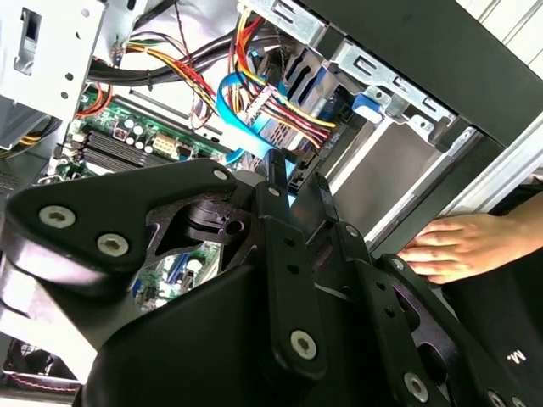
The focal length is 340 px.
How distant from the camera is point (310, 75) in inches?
9.09

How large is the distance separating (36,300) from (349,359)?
0.220ft

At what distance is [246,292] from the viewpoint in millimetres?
81

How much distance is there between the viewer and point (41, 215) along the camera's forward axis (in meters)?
0.065

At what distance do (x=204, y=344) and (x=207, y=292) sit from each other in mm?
13

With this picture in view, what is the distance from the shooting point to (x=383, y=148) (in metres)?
0.290

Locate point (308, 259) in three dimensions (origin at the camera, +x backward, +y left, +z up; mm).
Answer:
(-90, -10, -16)

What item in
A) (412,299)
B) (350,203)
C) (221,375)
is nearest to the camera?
(221,375)

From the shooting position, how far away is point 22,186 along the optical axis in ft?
0.997

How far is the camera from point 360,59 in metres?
0.162

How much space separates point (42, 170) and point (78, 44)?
23.2 centimetres

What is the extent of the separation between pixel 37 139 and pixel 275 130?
8.24 inches

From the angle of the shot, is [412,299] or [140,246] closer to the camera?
[140,246]

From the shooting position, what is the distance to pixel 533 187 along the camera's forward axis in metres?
0.473

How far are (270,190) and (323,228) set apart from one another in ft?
0.085

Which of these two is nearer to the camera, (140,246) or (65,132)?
(140,246)

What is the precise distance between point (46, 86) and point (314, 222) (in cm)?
14.1

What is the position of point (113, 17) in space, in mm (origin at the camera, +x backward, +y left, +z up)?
(-232, 110, 129)

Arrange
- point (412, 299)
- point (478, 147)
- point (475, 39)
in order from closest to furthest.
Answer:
1. point (412, 299)
2. point (475, 39)
3. point (478, 147)

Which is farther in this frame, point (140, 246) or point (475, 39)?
point (475, 39)

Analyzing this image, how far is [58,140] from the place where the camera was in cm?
33.0

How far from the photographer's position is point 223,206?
0.106 m

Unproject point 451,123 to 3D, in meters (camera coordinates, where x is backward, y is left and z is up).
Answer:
(-0.190, -0.104, 0.045)
